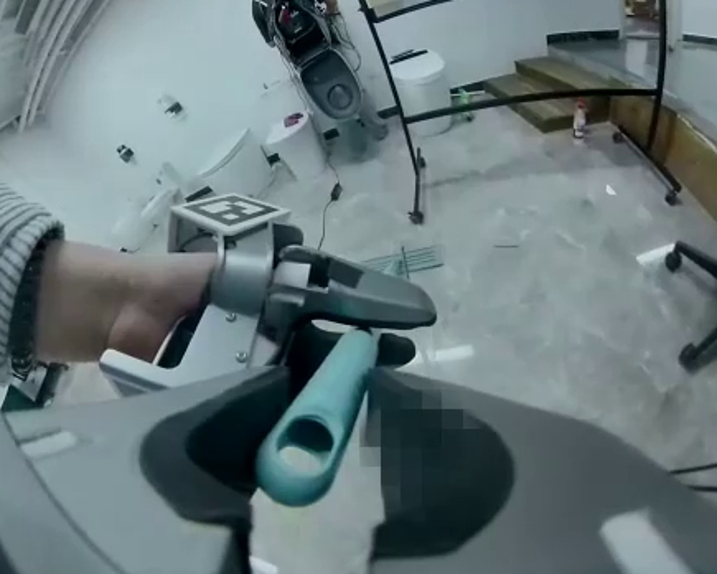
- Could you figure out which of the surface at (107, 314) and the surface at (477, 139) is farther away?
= surface at (477, 139)
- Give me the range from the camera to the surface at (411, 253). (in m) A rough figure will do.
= 1.1
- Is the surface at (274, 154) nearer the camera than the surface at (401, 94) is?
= No.
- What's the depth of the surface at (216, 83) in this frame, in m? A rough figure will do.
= 1.6
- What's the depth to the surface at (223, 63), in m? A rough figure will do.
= 1.5
